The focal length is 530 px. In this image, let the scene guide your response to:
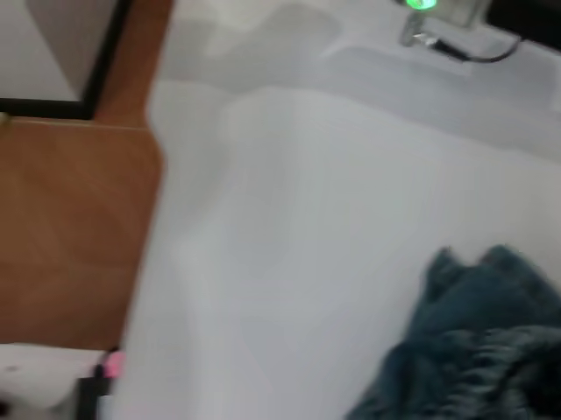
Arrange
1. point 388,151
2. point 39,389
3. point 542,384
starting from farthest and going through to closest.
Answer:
point 39,389, point 388,151, point 542,384

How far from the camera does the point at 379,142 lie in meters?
0.371

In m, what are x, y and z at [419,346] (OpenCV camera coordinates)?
(0.069, 0.070, 0.276)

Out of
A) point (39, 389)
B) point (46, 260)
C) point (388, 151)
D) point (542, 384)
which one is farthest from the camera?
point (46, 260)

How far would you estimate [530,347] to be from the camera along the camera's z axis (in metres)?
0.266

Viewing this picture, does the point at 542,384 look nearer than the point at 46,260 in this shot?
Yes

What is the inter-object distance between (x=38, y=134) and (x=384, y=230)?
1132 mm

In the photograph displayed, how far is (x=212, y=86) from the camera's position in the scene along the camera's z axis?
404 millimetres

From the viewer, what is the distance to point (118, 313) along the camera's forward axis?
102.4 centimetres

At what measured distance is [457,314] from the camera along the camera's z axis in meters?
0.279

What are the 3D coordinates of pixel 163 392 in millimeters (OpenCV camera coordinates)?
(-68, 100, 294)

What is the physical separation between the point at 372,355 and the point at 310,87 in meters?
0.203

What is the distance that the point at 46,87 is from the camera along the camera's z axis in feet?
3.994

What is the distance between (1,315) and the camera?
1032mm

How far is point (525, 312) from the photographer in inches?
11.09

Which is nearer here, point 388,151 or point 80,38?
point 388,151

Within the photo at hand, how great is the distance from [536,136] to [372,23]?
0.156 meters

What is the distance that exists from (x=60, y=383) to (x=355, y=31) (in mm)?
608

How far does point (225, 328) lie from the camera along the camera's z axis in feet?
1.017

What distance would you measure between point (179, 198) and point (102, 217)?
838 mm

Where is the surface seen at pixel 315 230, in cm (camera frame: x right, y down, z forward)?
(1.8, 1.2, 33.9)

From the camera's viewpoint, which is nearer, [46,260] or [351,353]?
[351,353]

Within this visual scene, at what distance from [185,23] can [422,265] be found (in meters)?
0.276
